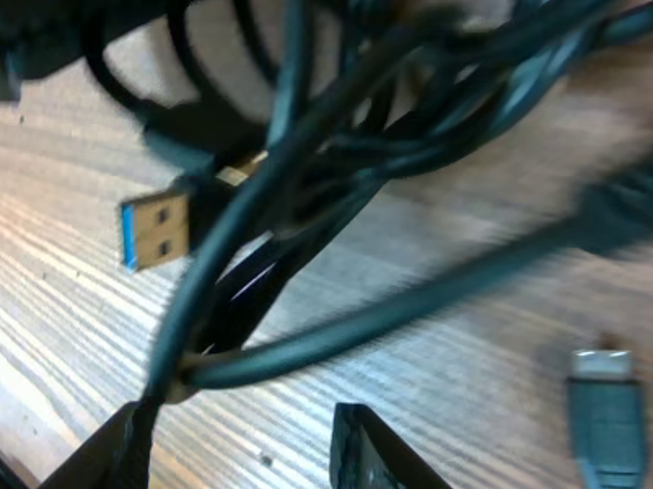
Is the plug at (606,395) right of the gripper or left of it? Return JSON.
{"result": "right"}

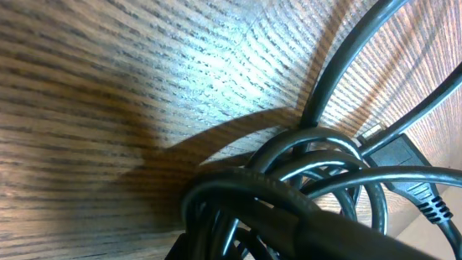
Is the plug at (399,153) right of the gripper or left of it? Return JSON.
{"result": "right"}

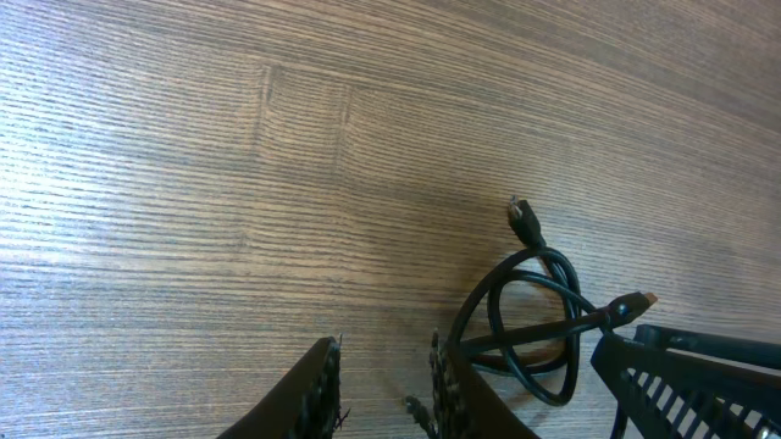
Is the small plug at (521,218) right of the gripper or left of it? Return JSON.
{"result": "right"}

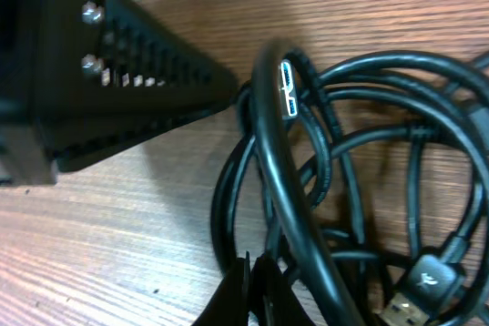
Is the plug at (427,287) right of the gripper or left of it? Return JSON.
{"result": "right"}

